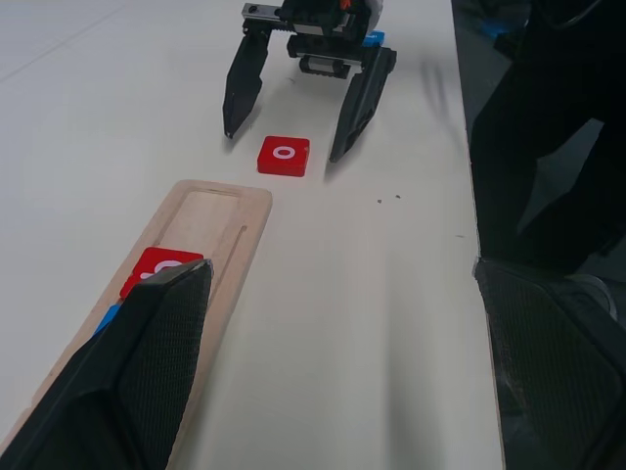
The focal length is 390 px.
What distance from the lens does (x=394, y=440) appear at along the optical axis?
14.3 cm

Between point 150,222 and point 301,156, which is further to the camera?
point 301,156

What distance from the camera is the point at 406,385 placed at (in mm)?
157

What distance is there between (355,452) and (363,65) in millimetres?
215

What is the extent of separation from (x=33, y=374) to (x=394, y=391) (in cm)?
14.6

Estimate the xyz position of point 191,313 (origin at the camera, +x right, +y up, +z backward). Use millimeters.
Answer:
(-28, -18, -89)

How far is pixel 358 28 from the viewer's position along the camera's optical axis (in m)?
0.24

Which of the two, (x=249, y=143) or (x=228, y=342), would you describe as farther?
(x=249, y=143)

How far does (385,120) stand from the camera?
0.29 meters

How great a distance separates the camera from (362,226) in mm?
216

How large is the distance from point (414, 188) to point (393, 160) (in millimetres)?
30

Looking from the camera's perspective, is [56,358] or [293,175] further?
[293,175]

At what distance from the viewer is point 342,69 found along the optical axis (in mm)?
258

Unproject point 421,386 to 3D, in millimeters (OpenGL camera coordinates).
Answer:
(44, -61, -157)

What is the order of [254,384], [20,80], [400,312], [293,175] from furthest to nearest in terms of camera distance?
[20,80]
[293,175]
[400,312]
[254,384]

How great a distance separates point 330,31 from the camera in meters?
0.23

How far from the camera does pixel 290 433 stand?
14.3cm

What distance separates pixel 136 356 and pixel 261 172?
0.630 feet

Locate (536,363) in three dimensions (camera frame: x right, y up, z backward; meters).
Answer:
(0.045, -0.025, -0.077)

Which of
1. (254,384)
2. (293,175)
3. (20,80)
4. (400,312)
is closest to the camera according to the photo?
(254,384)

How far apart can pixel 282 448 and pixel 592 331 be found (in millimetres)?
113

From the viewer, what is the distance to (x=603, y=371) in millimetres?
60

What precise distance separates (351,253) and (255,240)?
0.05 m
